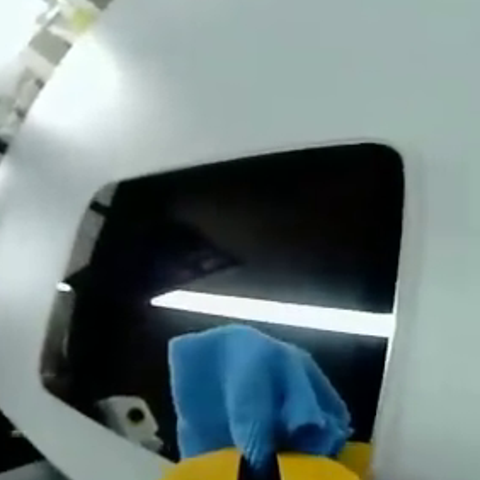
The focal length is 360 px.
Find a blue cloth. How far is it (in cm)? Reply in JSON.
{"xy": [251, 392], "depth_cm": 10.9}
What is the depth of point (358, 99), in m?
0.164
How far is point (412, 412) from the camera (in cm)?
10.9
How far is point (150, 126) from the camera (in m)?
0.262
